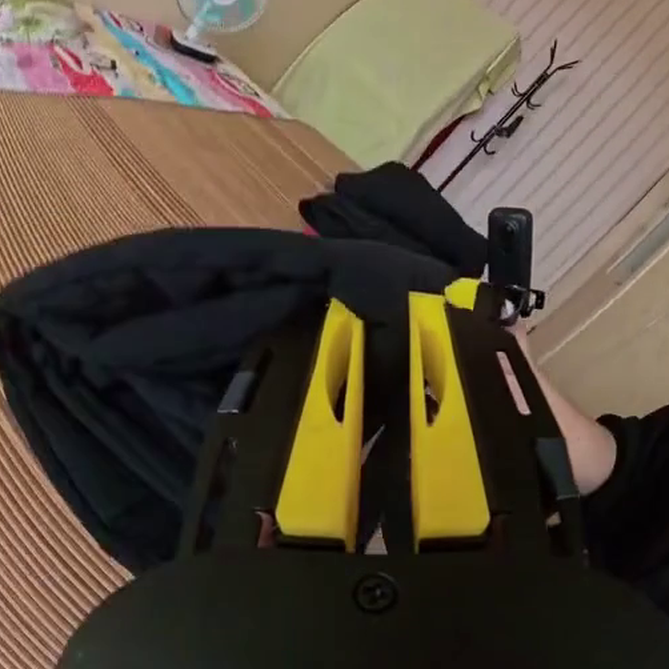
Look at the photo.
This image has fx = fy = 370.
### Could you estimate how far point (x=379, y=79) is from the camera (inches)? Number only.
66.5

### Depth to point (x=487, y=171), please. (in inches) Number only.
78.1

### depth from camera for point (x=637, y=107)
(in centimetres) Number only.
149.0

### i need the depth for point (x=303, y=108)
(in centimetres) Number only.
186.1

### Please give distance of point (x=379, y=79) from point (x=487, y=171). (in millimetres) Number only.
842

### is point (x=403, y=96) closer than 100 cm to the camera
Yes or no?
no

